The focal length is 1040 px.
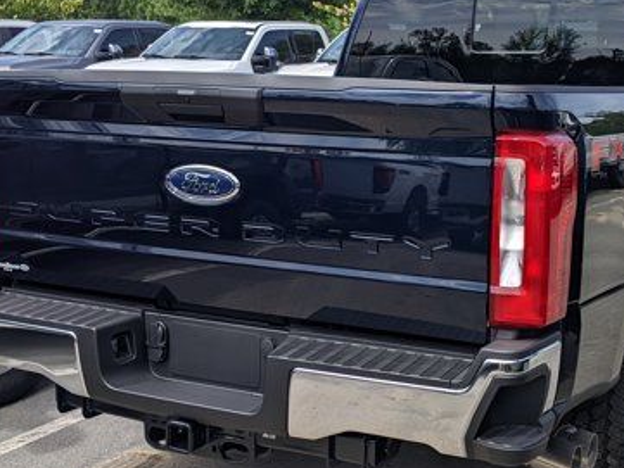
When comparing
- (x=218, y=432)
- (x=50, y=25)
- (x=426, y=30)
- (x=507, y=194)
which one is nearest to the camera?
(x=507, y=194)

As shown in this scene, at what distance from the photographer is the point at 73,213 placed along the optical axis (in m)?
3.40

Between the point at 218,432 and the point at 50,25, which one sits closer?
the point at 218,432

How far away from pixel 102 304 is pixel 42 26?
1429cm

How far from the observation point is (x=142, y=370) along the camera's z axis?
326 centimetres

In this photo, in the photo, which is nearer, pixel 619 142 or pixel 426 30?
pixel 619 142

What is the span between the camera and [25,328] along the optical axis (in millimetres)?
3320

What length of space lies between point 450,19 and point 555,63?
1.89ft

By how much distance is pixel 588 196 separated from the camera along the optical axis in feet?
9.29

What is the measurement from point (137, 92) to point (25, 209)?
66 centimetres

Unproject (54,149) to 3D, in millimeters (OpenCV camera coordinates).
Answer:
(-813, -268, 3383)

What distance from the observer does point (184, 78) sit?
10.3ft

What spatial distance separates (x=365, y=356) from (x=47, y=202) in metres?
1.24

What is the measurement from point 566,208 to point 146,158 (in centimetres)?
128

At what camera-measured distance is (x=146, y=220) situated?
3243 millimetres

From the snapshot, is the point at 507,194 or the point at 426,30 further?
the point at 426,30

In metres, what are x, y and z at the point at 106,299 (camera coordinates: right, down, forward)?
(-0.66, 0.21, 3.43)

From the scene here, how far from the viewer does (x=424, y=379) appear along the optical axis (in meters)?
2.72

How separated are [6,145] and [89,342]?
2.52 feet

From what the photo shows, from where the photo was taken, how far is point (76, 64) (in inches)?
588

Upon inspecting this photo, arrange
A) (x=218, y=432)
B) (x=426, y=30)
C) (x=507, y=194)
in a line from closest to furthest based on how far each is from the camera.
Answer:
(x=507, y=194), (x=218, y=432), (x=426, y=30)

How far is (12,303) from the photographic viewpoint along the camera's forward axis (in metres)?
3.51

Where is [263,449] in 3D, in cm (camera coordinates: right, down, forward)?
(-15, 66, 318)
